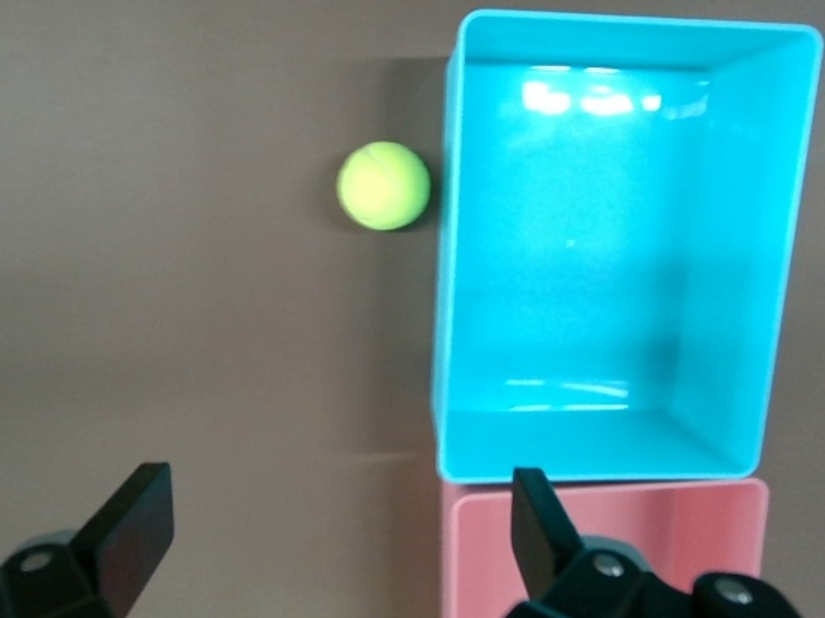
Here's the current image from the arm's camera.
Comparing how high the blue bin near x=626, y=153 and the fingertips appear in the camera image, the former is higher.
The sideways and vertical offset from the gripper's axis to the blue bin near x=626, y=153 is 22 centimeters to the right and 12 centimeters up.
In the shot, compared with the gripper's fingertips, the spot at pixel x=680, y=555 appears lower.
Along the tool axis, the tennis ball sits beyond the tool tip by 27 centimeters.
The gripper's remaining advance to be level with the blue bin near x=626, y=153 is 33 centimeters.
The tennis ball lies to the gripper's right.
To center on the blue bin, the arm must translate right.
